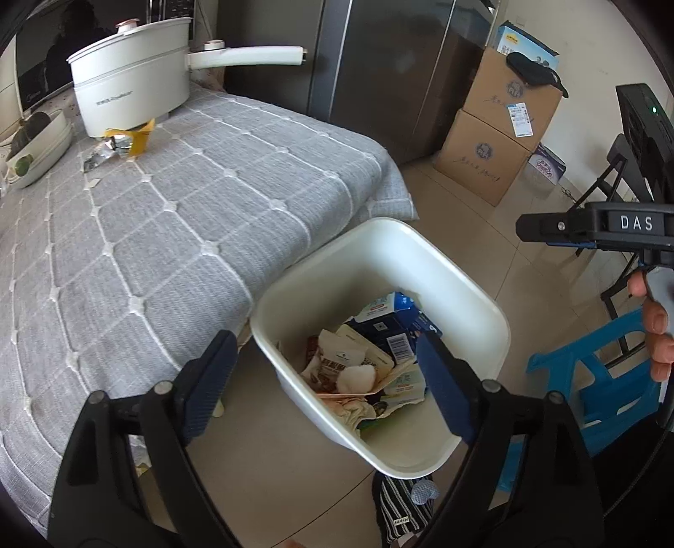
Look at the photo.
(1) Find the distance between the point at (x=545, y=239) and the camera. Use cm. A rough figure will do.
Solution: 12
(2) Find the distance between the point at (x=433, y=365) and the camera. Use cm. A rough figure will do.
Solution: 9
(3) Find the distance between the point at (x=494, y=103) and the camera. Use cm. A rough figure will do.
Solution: 65
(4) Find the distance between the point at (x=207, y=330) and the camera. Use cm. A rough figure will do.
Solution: 15
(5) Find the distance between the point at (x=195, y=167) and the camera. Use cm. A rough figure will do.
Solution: 24
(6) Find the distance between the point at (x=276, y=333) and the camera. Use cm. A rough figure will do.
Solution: 27
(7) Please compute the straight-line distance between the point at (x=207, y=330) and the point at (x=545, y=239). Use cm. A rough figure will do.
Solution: 23
